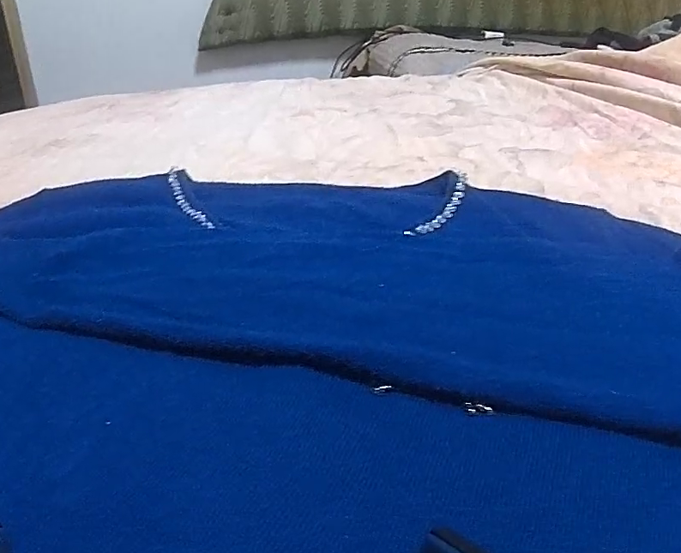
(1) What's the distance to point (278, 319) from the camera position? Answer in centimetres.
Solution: 24.2 centimetres
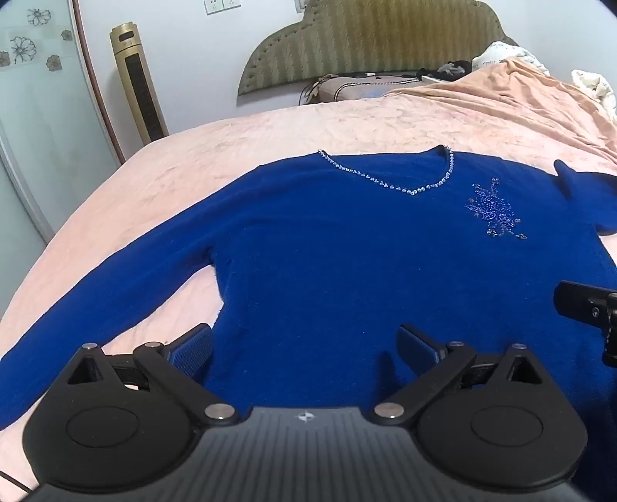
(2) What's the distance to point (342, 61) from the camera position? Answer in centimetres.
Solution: 121.9 centimetres
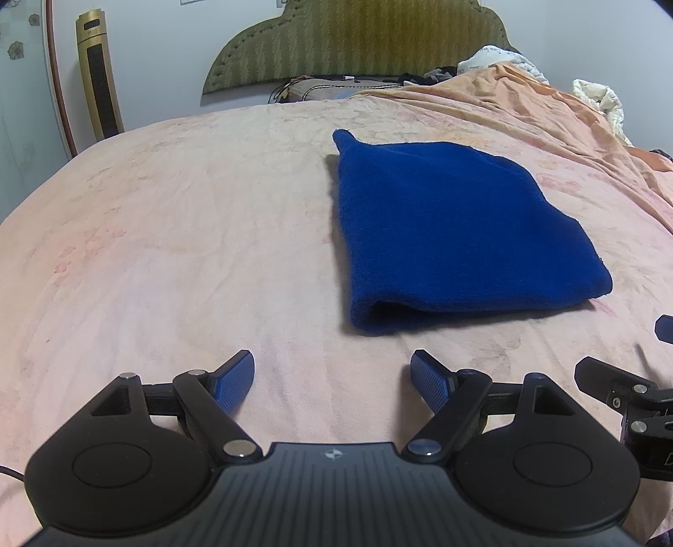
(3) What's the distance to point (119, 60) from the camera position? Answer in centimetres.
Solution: 91.9 centimetres
